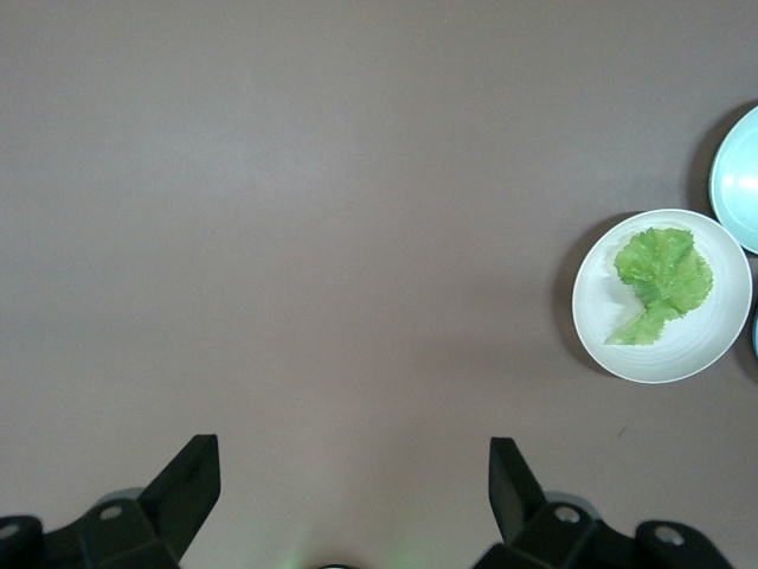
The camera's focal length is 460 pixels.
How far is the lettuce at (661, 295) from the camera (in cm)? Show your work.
Physical span ≈ 14.2 cm
Endpoints: (658, 337), (667, 228)
Span in the image = √((667 − 658)² + (337 − 228)²) = 109 px
Distance = focal length × physical span ÷ span in the image = 460 × 14.2 ÷ 109 = 59.9 cm
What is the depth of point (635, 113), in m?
0.57
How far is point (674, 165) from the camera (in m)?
0.58
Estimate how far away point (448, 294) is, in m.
0.61
